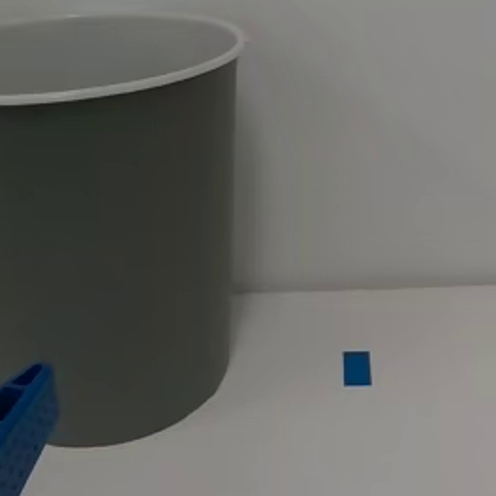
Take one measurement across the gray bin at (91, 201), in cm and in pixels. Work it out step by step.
Real span ≈ 28.4 cm
Edges: (62, 17), (62, 444)
Span in pixels = 444 − 17 = 427 px
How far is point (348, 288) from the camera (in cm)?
61.6
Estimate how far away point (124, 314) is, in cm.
41.4
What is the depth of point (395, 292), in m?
0.610
